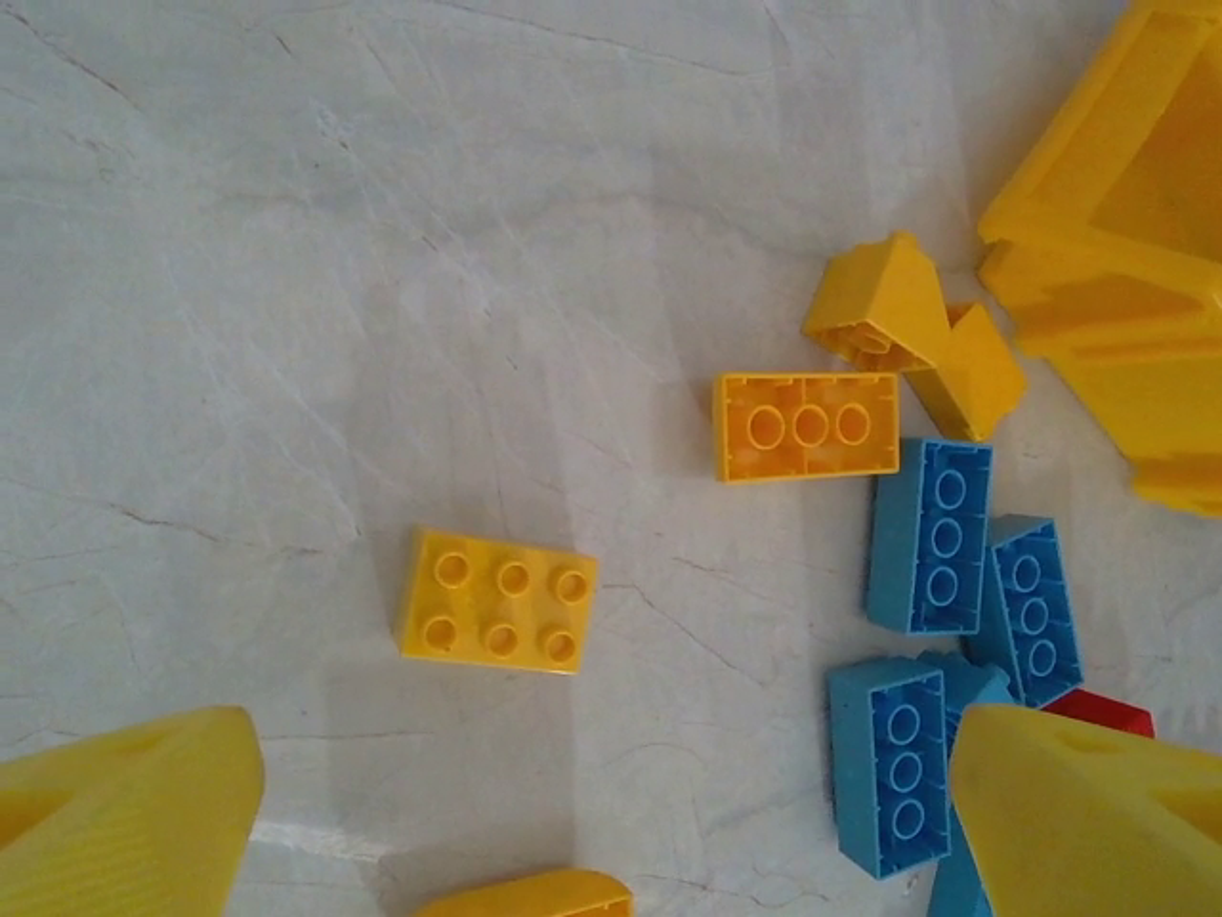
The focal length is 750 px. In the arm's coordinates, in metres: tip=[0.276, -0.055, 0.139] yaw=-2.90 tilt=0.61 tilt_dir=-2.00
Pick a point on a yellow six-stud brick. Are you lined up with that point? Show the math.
Yellow six-stud brick: pixel (497, 600)
Where the gripper would land if lowered vertically: (438, 608)
Offset right in the picture ~ 0.016 m
Offset up in the picture ~ 0.000 m
Picture right, in the arm's axes = (cos(yaw), sin(yaw)) = (cos(-2.90), sin(-2.90)) = (-0.971, -0.239)
Picture up, in the arm's axes = (-sin(yaw), cos(yaw)) = (0.239, -0.971)
Move = offset right * picture right + offset up * picture up = 0.016 * (-0.971, -0.239) + 0.000 * (0.239, -0.971) = (-0.016, -0.004) m
New position = tip + move = (0.276, -0.055) + (-0.016, -0.004) = (0.260, -0.059) m
Length of the move = sqrt((-0.016)**2 + (-0.004)**2) = 0.016 m
Lined up (within 0.02 m)? 0.016 < 0.02, so yes
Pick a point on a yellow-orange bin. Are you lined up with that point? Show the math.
Yellow-orange bin: pixel (1127, 249)
Where the gripper would land if lowered vertically: (438, 608)
Offset right in the picture ~ 0.200 m
Offset up in the picture ~ 0.099 m
Picture right, in the arm's axes = (cos(yaw), sin(yaw)) = (cos(-2.90), sin(-2.90)) = (-0.971, -0.239)
Picture up, in the arm's axes = (-sin(yaw), cos(yaw)) = (0.239, -0.971)
Move = offset right * picture right + offset up * picture up = 0.200 * (-0.971, -0.239) + 0.099 * (0.239, -0.971) = (-0.171, -0.144) m
New position = tip + move = (0.276, -0.055) + (-0.171, -0.144) = (0.105, -0.199) m
Length of the move = sqrt((-0.171)**2 + (-0.144)**2) = 0.224 m
Lined up (within 0.02 m)? 0.224 >= 0.02, so no
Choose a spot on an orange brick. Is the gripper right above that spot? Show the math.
Orange brick: pixel (804, 425)
Where the gripper would land if lowered vertically: (438, 608)
Offset right in the picture ~ 0.112 m
Offset up in the picture ~ 0.048 m
Picture right, in the arm's axes = (cos(yaw), sin(yaw)) = (cos(-2.90), sin(-2.90)) = (-0.971, -0.239)
Picture up, in the arm's axes = (-sin(yaw), cos(yaw)) = (0.239, -0.971)
Move = offset right * picture right + offset up * picture up = 0.112 * (-0.971, -0.239) + 0.048 * (0.239, -0.971) = (-0.097, -0.073) m
New position = tip + move = (0.276, -0.055) + (-0.097, -0.073) = (0.179, -0.128) m
Length of the move = sqrt((-0.097)**2 + (-0.073)**2) = 0.121 m
Lined up (within 0.02 m)? 0.121 >= 0.02, so no
